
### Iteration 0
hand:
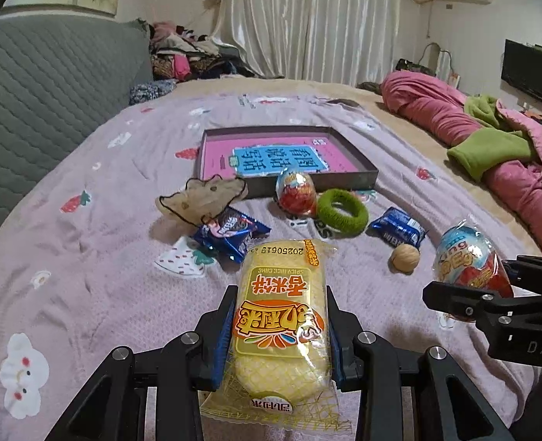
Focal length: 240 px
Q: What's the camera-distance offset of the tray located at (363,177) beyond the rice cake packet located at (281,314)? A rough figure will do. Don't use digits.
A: Thirty centimetres.
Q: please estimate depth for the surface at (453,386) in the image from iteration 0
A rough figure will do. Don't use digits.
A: Four centimetres.
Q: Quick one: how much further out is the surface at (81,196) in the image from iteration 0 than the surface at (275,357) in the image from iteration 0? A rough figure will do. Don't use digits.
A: Twenty-five centimetres.

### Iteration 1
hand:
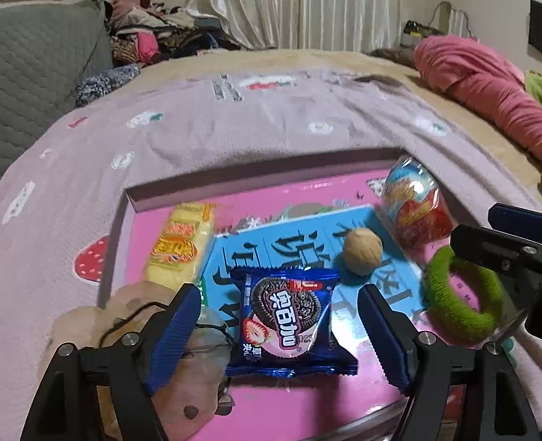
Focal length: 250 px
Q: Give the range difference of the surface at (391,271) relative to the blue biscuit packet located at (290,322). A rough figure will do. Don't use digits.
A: Five centimetres.
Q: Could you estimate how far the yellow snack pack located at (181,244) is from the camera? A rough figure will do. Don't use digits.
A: Sixteen centimetres.
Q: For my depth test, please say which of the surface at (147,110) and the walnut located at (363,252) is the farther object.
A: The surface at (147,110).
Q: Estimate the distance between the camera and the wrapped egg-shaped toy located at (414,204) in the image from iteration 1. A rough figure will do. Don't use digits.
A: Seventeen centimetres.
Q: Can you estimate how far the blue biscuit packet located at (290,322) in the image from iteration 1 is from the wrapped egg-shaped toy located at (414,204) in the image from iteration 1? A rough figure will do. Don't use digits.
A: Twelve centimetres.
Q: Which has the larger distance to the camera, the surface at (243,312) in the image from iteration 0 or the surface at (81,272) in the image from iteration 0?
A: The surface at (81,272) in the image from iteration 0.
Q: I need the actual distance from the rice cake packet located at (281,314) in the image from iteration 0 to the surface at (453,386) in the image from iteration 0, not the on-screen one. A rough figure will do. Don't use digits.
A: Seven centimetres.
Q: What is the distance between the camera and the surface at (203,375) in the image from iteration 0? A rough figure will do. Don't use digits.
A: Six centimetres.
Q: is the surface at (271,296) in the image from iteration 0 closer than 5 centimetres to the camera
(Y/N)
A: N.
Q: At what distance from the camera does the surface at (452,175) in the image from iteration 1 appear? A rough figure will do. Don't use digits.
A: Twenty-six centimetres.
